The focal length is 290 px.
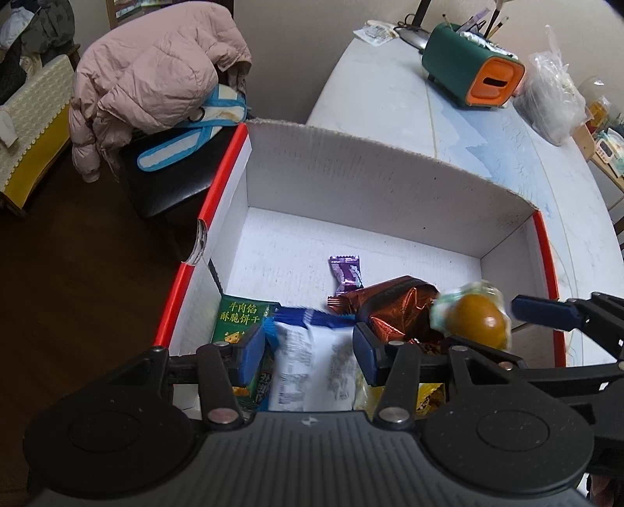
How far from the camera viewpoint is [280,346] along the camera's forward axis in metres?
0.155

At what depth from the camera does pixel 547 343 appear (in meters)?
0.169

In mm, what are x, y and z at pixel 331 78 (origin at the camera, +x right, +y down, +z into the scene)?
(39, -315, 436)

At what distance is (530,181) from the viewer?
0.407m

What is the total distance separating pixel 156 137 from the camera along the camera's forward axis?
691 mm

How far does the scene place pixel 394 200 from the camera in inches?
9.89

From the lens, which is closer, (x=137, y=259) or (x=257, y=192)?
(x=257, y=192)

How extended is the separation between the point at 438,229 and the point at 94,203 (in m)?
1.346

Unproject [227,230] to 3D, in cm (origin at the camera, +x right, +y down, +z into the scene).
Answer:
(-6.2, -2.3, 21.7)

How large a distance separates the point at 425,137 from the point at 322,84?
2.596 feet

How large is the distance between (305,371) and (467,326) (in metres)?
0.100

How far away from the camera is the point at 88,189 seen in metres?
1.057

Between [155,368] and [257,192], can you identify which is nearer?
[155,368]

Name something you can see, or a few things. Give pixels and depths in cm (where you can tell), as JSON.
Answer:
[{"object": "purple candy", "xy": [345, 271], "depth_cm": 26.3}, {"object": "green biscuit pack", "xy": [238, 318], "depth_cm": 21.8}, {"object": "pink jacket", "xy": [152, 78], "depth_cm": 53.3}, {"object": "clear plastic bag", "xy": [550, 101]}, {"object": "blue-and-white packet", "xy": [312, 367], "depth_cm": 15.0}, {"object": "brown foil pack", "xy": [394, 308], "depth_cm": 19.9}]

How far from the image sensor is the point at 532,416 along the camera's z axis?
4.7 cm

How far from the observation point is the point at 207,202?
0.532ft

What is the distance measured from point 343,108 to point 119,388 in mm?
435

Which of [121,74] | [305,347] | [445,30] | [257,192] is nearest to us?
[305,347]
